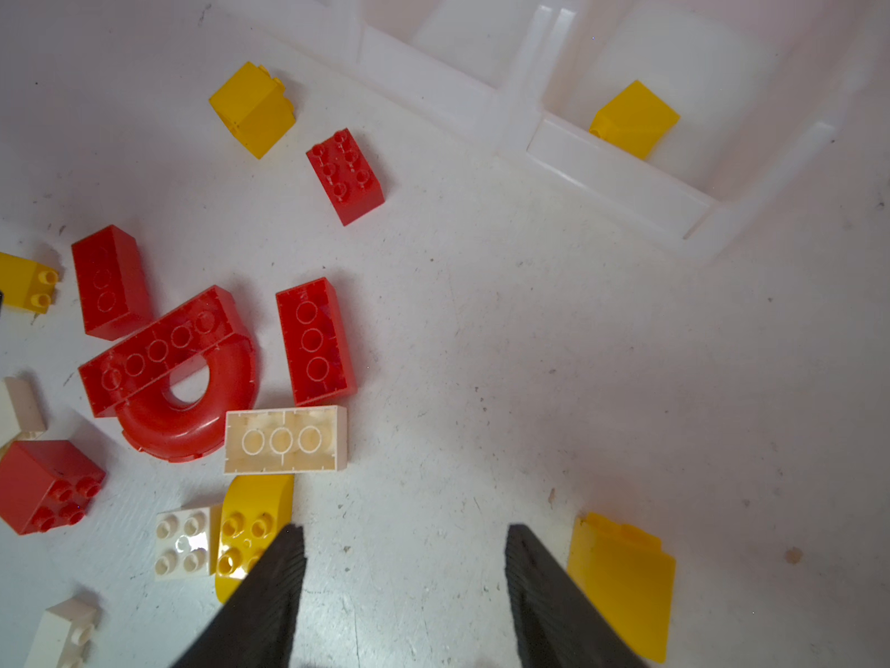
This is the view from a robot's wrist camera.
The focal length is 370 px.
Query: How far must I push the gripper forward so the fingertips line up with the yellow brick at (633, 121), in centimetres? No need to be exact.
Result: About 17 cm.
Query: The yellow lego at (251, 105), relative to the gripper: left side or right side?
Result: Pretty sure it's left.
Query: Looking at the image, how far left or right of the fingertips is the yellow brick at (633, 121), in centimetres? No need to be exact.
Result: About 12 cm to the right, I think.
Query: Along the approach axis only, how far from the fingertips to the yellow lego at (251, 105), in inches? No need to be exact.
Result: Around 9 in to go.
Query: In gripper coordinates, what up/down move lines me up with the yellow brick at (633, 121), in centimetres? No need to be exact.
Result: It's 9 cm up in the gripper's frame.
